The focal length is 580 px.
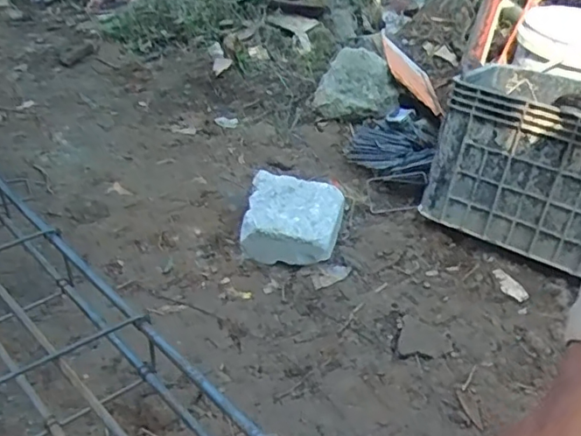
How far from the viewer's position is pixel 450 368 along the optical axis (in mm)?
919

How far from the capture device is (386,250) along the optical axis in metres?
1.20

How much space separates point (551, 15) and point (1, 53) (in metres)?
1.89

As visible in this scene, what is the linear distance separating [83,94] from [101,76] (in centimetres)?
13.5

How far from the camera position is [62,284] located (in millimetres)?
698

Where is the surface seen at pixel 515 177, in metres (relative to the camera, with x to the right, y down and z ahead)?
(0.445, -0.080, 1.134)

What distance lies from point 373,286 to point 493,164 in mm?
348

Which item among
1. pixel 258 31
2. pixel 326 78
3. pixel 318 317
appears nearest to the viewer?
pixel 318 317

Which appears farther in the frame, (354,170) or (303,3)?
(303,3)

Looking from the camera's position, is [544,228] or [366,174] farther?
[366,174]

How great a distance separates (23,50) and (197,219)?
4.582 ft

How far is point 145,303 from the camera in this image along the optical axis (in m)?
1.04

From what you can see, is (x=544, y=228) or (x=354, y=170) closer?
(x=544, y=228)

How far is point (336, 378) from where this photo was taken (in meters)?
0.89

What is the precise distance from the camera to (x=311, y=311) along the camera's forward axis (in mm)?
1033

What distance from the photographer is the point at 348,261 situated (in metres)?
1.16

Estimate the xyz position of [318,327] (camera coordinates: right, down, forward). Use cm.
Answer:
(4.8, 19.0, 99.5)

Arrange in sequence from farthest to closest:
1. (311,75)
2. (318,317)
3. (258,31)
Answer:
1. (258,31)
2. (311,75)
3. (318,317)

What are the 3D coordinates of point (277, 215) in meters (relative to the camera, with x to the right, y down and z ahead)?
(-0.025, -0.004, 1.148)

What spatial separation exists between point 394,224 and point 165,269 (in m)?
0.51

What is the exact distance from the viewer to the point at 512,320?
1052mm

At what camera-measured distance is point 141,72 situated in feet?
6.57

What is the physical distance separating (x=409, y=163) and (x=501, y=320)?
0.52 meters
